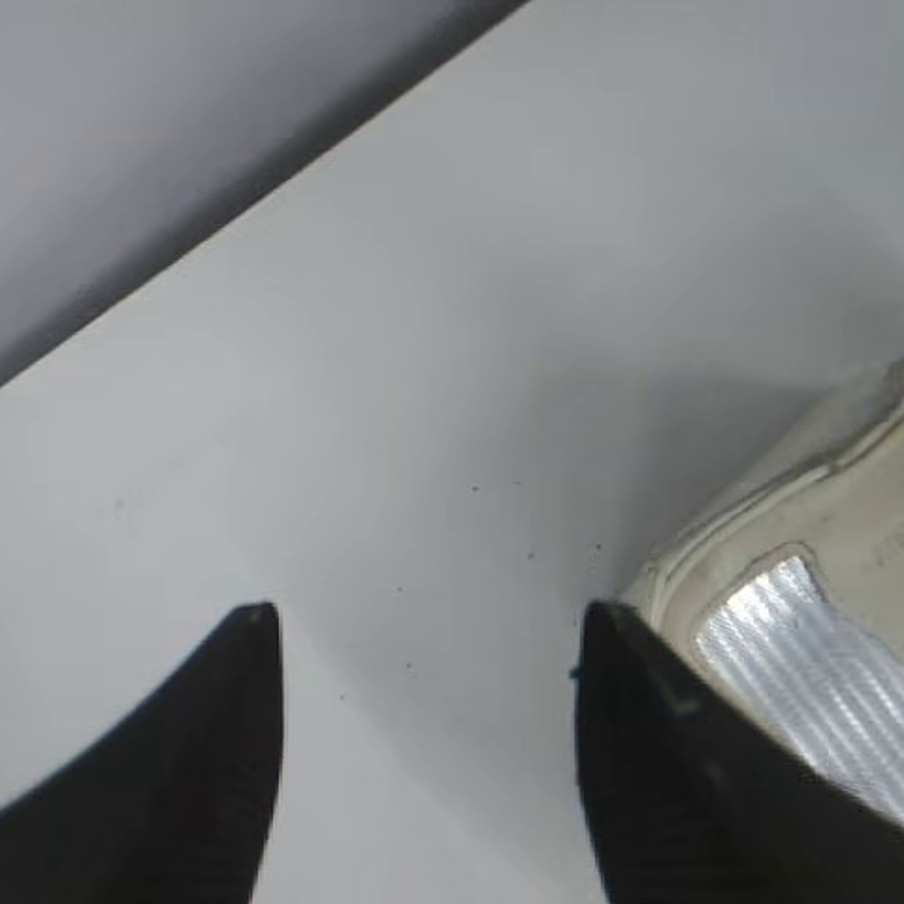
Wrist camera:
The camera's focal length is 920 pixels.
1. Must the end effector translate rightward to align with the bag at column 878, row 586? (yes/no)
Yes
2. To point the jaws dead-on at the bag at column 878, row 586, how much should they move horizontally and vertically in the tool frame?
Right 13.2 centimetres / down 6.5 centimetres
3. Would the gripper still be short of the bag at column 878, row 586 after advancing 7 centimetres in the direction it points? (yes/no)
Yes
